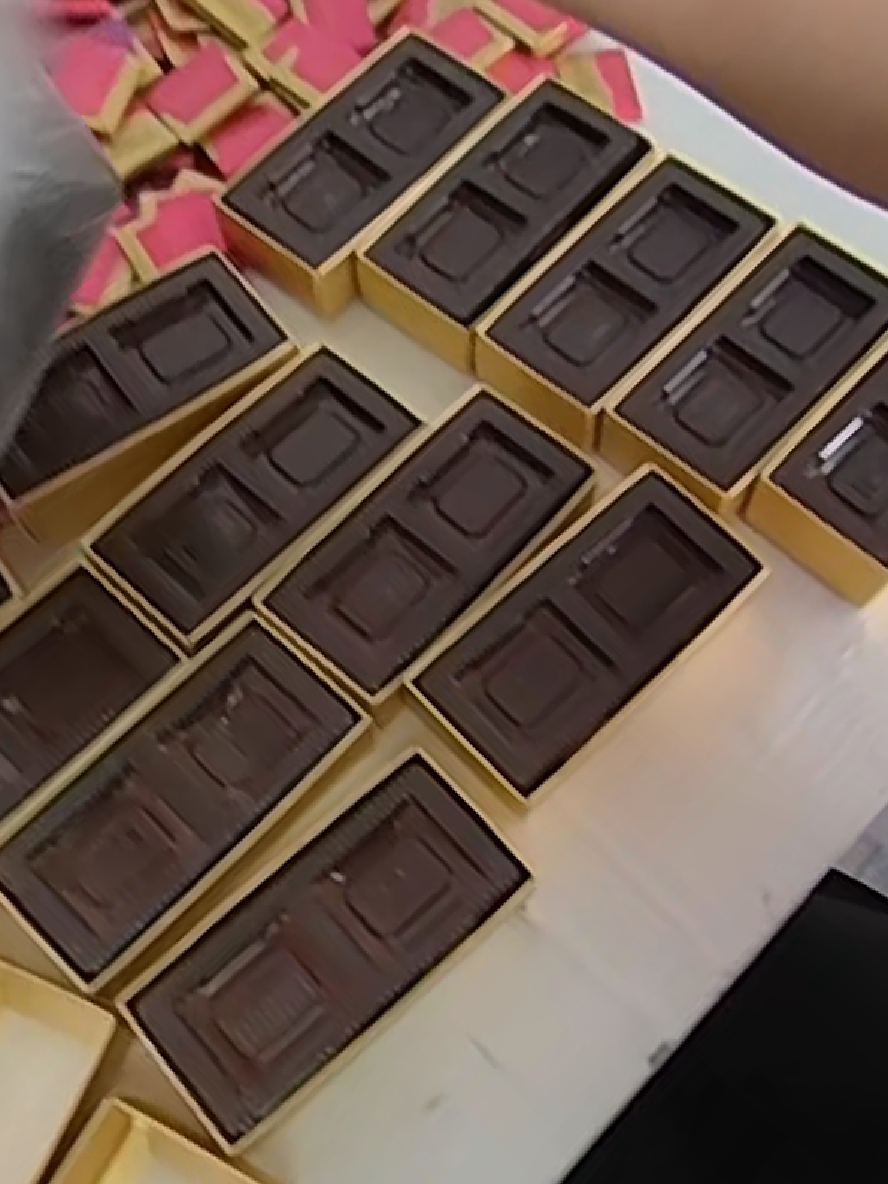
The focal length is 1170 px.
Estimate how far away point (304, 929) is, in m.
0.337
